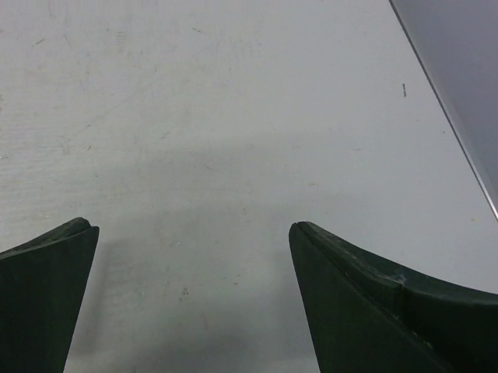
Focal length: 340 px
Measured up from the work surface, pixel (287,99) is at zero inches.
